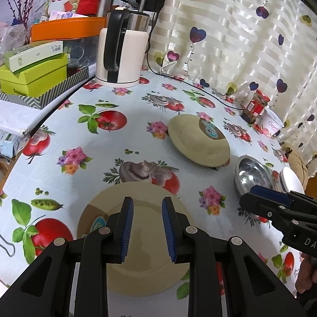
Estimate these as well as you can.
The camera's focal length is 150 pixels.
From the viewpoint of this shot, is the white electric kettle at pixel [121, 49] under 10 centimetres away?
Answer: No.
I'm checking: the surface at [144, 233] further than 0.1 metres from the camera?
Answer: Yes.
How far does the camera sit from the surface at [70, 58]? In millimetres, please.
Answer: 366 millimetres.
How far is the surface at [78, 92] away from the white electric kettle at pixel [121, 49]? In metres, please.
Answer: 0.162 metres.
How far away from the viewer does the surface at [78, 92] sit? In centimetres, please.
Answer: 33.2 centimetres.
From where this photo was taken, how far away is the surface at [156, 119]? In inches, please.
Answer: 13.2 inches.
